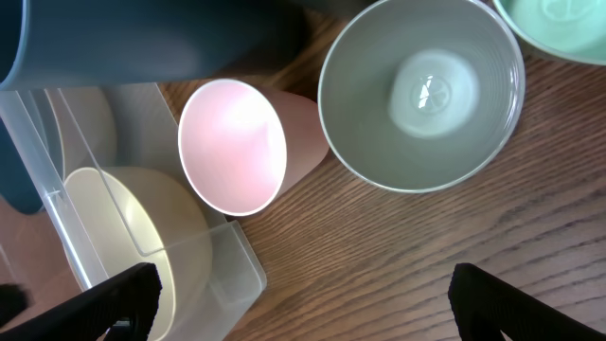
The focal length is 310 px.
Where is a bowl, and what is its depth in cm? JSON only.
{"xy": [423, 79], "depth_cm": 18.8}
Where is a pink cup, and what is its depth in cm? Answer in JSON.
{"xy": [253, 143], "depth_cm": 21.9}
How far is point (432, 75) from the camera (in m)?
0.185
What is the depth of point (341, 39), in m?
0.125
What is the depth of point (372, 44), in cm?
14.7
